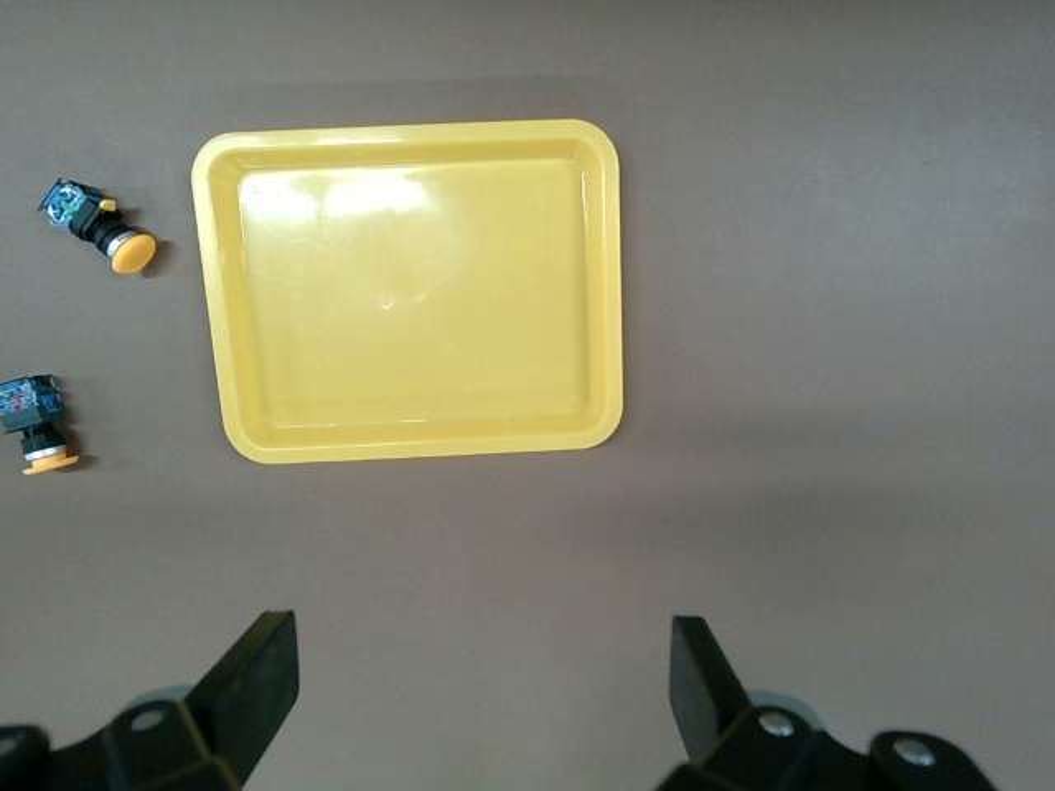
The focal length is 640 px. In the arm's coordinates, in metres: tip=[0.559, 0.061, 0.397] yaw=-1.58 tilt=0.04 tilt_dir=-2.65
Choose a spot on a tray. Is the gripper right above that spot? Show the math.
Tray: at (412, 280)
Where the gripper would land: (506, 398)
Offset right in the picture ~ -0.077 m
Offset up in the picture ~ 0.102 m
Picture right, in the arm's axes = (cos(yaw), sin(yaw)) = (cos(-1.58), sin(-1.58)) = (-0.009, -1.000)
Picture up, in the arm's axes = (-sin(yaw), cos(yaw)) = (1.000, -0.009)
Move = offset right * picture right + offset up * picture up = -0.077 * (-0.009, -1.000) + 0.102 * (1.000, -0.009) = (0.103, 0.076) m
Target = tip + move = (0.559, 0.061) + (0.103, 0.076) = (0.662, 0.137) m
Distance to move = sqrt(0.103**2 + 0.076**2) = 0.128 m
Lined up (within 0.02 m)? 0.128 >= 0.02, so no
